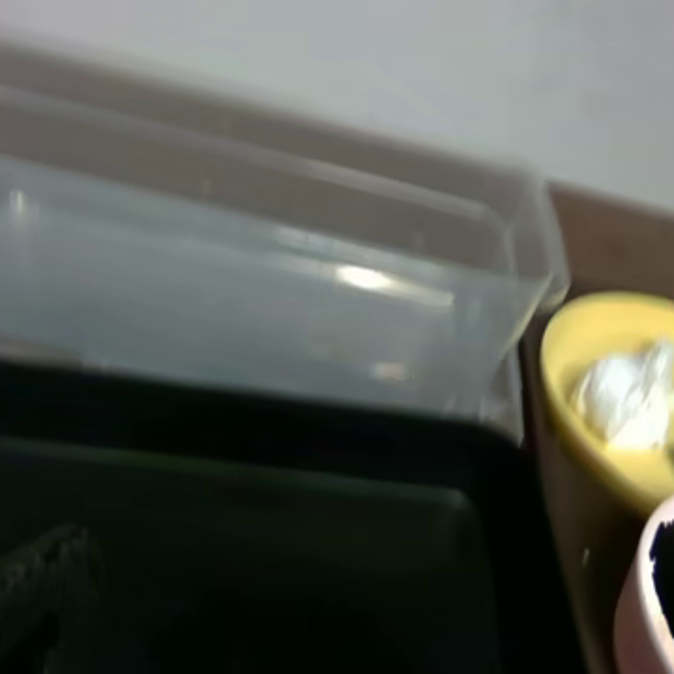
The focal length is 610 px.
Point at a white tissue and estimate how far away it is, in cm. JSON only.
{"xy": [633, 395], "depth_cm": 31.3}
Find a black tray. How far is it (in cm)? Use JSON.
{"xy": [324, 542], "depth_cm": 24.3}
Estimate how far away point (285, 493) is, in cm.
25.5
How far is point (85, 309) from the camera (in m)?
0.271
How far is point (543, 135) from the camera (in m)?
0.545
